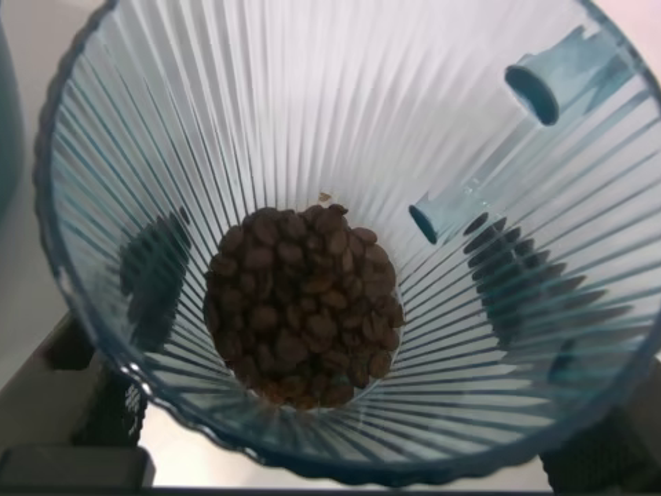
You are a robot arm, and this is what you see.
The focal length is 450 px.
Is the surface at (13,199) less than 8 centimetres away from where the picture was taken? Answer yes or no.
No.

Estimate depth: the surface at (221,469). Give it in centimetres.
13.6 centimetres.

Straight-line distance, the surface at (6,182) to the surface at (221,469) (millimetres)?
120 millimetres.

